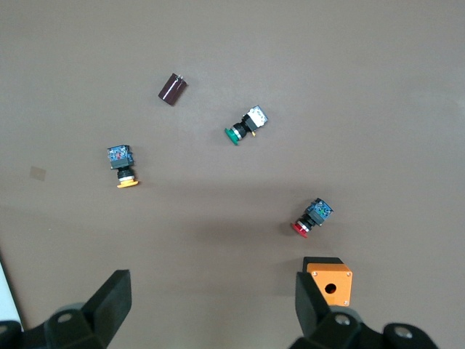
[request] Before I go further, how long is the dark maroon cylinder seen at (175,85)?
[reply] Approx. 53 mm
[request] If I'm looking through this camera, how far away is the dark maroon cylinder seen at (175,85)?
[reply] Approx. 510 mm
